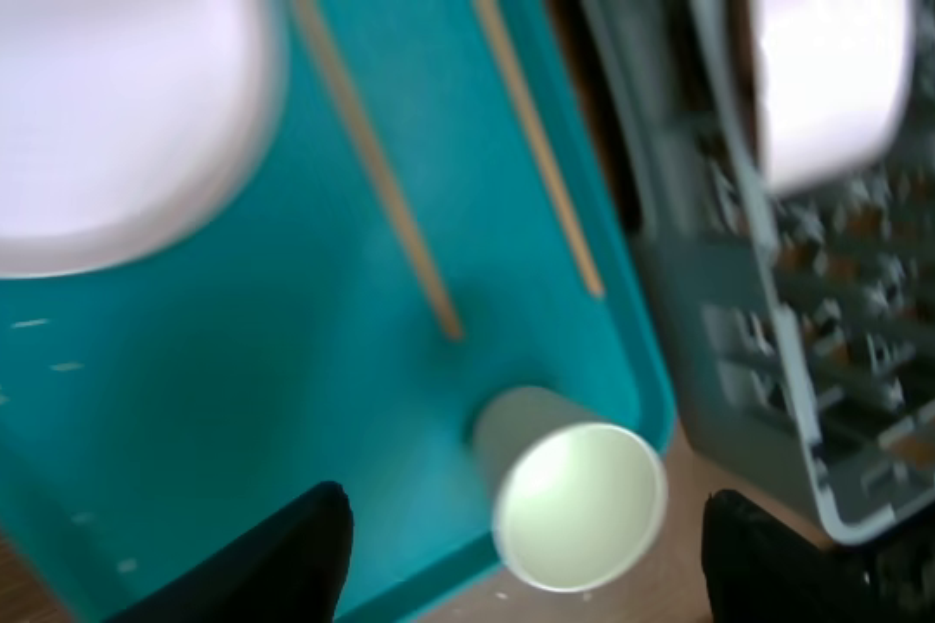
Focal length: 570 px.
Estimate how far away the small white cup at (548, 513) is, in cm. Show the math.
True span ≈ 7.3 cm
Opposite edges: (518, 575), (597, 418)
Span in pixels = sqrt((597 - 518)^2 + (575 - 418)^2) = 176 px
Distance = focal length * true span / span in pixels = 570 * 7.3 / 176 = 23.6 cm
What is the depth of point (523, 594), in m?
0.339
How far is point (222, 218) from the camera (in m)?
0.250
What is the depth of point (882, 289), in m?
0.368
